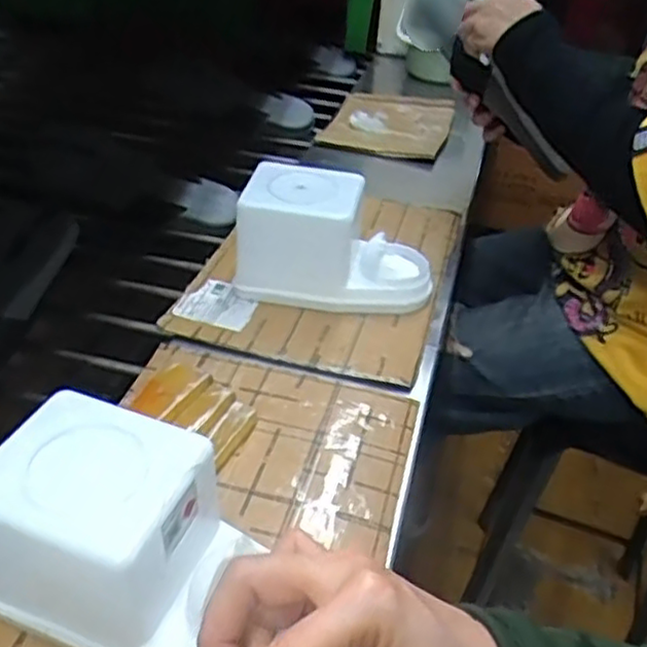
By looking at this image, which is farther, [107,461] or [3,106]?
[3,106]

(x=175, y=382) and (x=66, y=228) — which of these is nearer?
(x=175, y=382)

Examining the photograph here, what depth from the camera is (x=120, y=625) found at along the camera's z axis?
38.4cm

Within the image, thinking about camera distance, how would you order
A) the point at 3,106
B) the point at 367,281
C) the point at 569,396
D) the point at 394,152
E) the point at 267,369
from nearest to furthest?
1. the point at 267,369
2. the point at 367,281
3. the point at 569,396
4. the point at 394,152
5. the point at 3,106

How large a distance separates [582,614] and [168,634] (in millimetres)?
1188

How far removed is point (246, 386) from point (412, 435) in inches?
5.71

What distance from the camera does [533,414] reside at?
2.941 feet

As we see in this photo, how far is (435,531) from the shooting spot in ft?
5.01

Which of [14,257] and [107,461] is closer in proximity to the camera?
[107,461]

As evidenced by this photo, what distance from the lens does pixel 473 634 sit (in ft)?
0.90

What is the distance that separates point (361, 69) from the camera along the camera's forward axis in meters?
1.48

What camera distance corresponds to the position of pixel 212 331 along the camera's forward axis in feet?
2.20

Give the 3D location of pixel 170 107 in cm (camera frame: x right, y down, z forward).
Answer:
(-25.7, -36.2, 121.5)

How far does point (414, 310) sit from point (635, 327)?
0.908ft

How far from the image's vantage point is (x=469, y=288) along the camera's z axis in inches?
42.25

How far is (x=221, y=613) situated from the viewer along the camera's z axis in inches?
10.28

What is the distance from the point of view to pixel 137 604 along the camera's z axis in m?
0.36

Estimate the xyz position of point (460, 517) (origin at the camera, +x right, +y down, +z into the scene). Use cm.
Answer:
(29.9, 42.5, 156.4)

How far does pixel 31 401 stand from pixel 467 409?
521 mm

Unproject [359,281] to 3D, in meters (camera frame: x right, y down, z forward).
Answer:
(0.035, -0.041, 0.707)

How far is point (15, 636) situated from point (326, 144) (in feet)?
2.60

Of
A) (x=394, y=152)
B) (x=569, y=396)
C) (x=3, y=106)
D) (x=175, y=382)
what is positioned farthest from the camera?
(x=3, y=106)

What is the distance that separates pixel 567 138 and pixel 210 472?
0.48 meters
